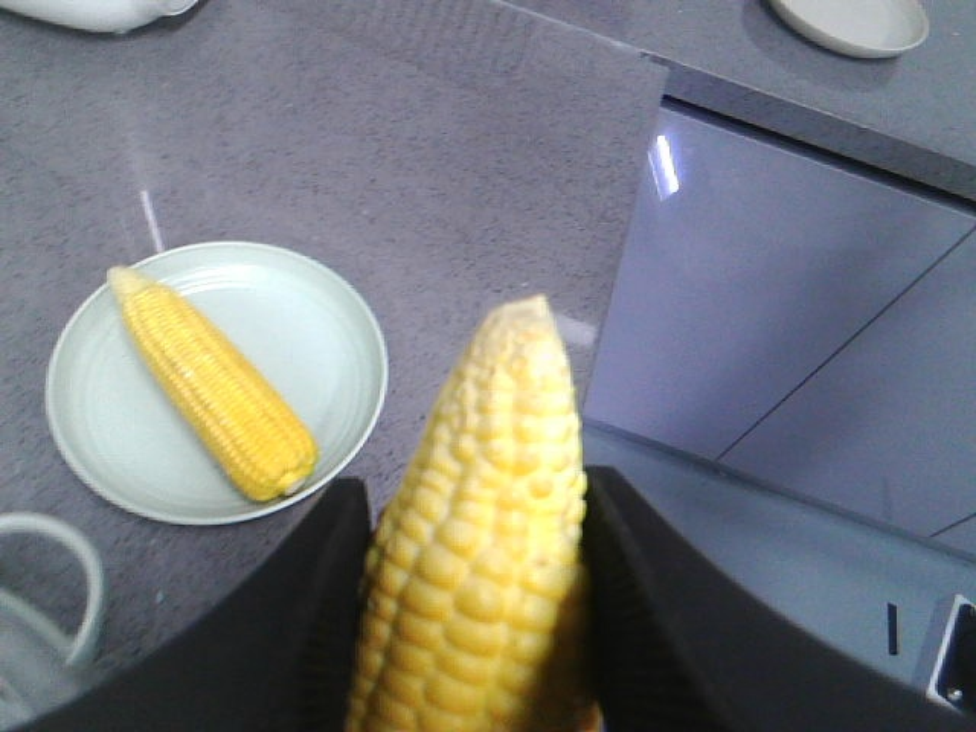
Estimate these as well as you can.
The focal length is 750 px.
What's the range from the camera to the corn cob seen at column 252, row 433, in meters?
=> It's about 0.417 meters away.
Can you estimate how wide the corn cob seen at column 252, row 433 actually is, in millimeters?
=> It's about 45 millimeters across.
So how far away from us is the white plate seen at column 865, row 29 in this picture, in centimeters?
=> I'd say 88.6 centimeters.
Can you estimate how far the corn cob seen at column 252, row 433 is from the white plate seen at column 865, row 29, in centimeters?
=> It comes to 84.5 centimeters.
